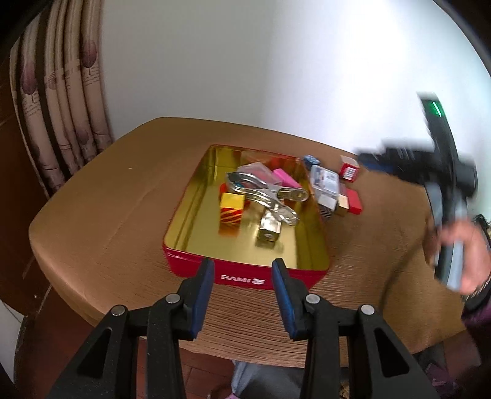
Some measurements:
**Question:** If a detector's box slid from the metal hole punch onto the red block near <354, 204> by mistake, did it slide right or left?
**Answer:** right

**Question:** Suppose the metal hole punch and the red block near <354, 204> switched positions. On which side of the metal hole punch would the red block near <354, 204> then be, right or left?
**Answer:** left

